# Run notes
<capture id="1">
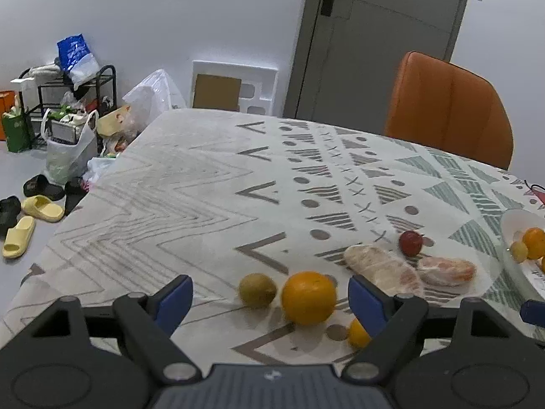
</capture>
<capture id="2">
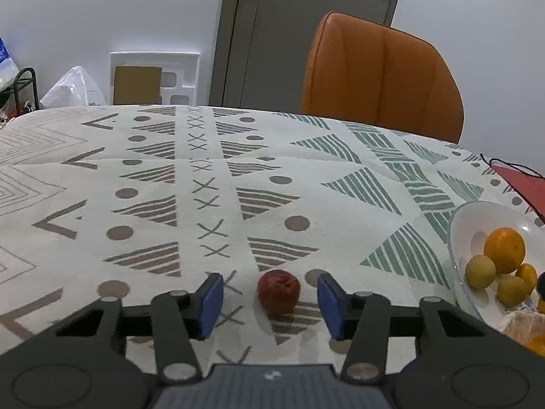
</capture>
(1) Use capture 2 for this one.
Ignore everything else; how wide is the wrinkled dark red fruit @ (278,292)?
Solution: 0.023 m
